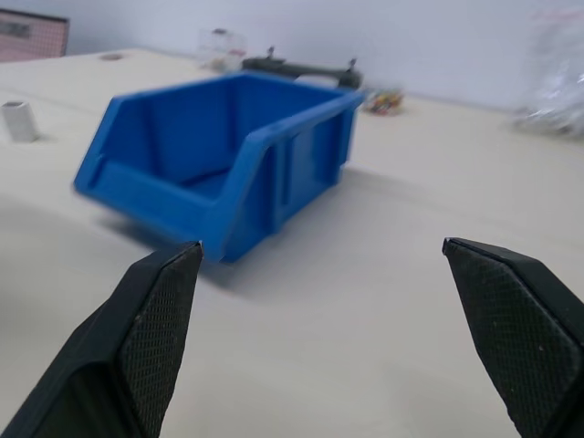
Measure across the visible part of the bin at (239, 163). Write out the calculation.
Real size ~ 16.9 cm
Edge pixels: (100, 127), (328, 187)
Size in the image = sqrt((328 - 100)**2 + (187 - 127)**2) = 236 px
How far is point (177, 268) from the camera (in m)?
0.081
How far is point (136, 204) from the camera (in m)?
0.200
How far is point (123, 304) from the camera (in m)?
0.065
